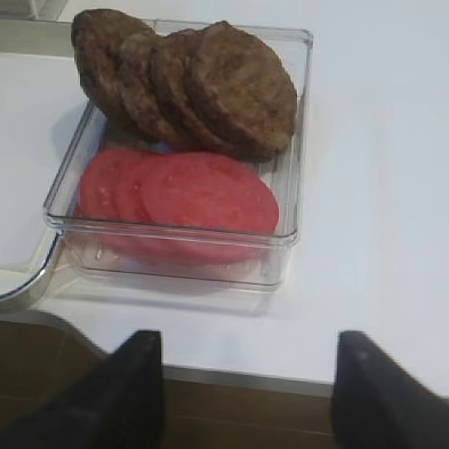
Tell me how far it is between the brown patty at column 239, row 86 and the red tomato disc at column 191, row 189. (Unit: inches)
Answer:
Roughly 3.2 inches
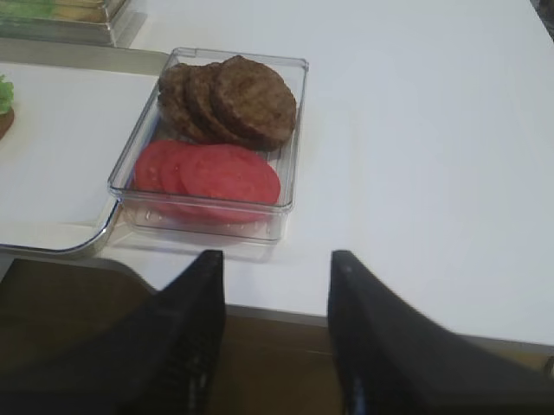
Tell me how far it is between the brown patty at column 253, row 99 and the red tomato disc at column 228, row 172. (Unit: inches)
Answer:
Roughly 3.0 inches
